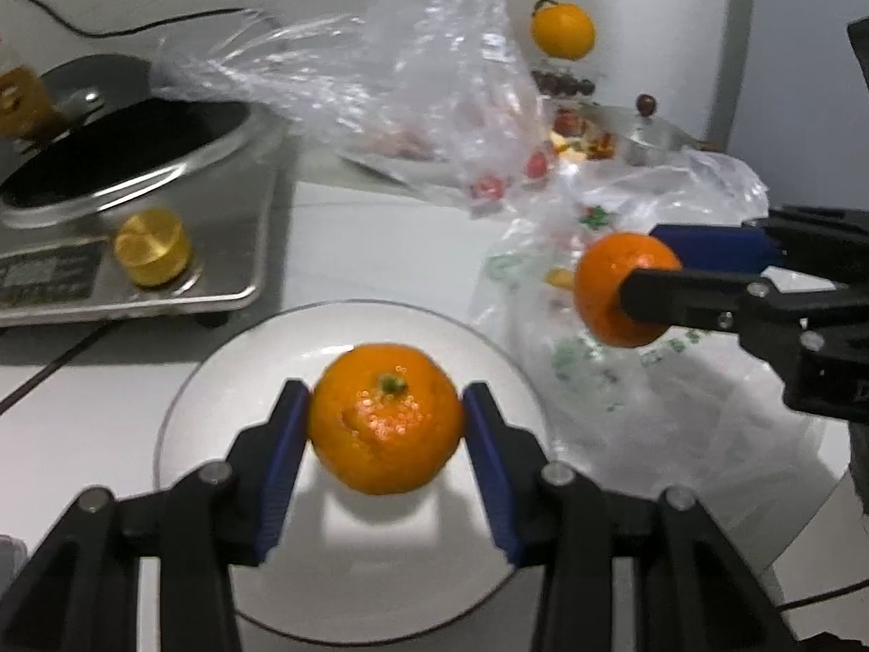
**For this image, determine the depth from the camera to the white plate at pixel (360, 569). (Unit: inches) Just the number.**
5.8

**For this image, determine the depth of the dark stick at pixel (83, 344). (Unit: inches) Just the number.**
9.9

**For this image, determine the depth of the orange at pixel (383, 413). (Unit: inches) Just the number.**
4.1

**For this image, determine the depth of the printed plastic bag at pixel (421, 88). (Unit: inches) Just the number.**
13.3

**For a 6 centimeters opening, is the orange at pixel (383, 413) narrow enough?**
yes

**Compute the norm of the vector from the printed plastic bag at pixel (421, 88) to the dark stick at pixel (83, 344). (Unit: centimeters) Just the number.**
34.3

